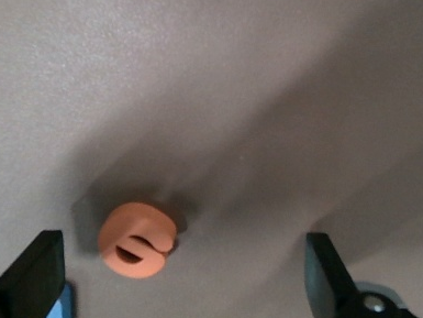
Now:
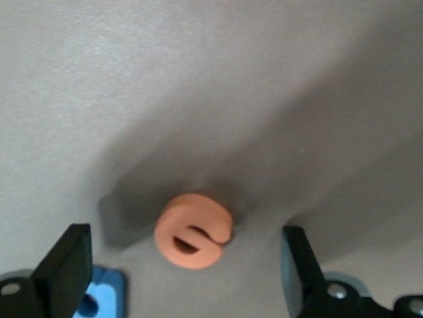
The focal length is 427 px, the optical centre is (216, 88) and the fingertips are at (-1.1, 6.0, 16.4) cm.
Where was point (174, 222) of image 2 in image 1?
[116, 232]
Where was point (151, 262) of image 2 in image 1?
[96, 272]
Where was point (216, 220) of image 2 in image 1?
[159, 229]
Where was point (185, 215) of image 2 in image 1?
[127, 224]
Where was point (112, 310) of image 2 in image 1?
out of view
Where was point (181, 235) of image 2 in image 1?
[123, 245]
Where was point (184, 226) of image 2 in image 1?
[126, 235]
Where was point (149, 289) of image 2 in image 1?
[97, 299]
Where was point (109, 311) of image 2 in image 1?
out of view
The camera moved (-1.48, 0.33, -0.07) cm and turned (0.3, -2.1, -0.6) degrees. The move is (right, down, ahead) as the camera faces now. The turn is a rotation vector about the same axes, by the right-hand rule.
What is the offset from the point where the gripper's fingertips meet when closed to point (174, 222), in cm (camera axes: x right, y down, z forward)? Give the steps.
Same point in image 1: (116, 232)
Lens distortion: small
With the camera's turn undone = (116, 232) rotated by (-0.3, 2.1, 0.6) degrees = (131, 232)
Disparity in x = 131 - 174 = -43 px
Pixels from centre = 131 - 216 = -85 px
Depth = (focal length · move right - pixels from centre · move ahead) / disparity = (427 · (-1.48) - (-85) · (-0.07)) / (-43) = (-631.96 - 5.95) / (-43) = -637.91 / (-43) = 14.8 cm
Right of the camera = (x - centre x) · depth / focal length = (174 - 216) · 14.8 / 427 = -1.5 cm
Down from the camera = (y - centre y) · depth / focal length = (222 - 88) · 14.8 / 427 = 4.6 cm
From the fingertips = (right, down, depth) - fingertips = (-1.5, 4.6, 14.8) - (-1.1, 6.0, 16.4) = (-0.4, -1.4, -1.6) cm
Would closing now pinch that exact spot? maybe
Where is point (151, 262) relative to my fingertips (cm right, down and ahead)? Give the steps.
Same point in image 1: (96, 272)
Lens distortion: small
With the camera's turn undone = (96, 272) rotated by (-0.3, 2.1, 0.6) degrees = (111, 272)
Disparity in x = 111 - 151 = -40 px
Pixels from centre = 111 - 216 = -105 px
Depth = (focal length · move right - pixels from centre · move ahead) / disparity = (427 · (-1.48) - (-105) · (-0.07)) / (-40) = (-631.96 - 7.35) / (-40) = -639.31 / (-40) = 16.0 cm
Right of the camera = (x - centre x) · depth / focal length = (151 - 216) · 16.0 / 427 = -2.4 cm
Down from the camera = (y - centre y) · depth / focal length = (262 - 88) · 16.0 / 427 = 6.5 cm
From the fingertips = (right, down, depth) - fingertips = (-2.4, 6.5, 16.0) - (-1.1, 6.0, 16.4) = (-1.3, 0.5, -0.4) cm
Would closing now pinch that exact spot? yes
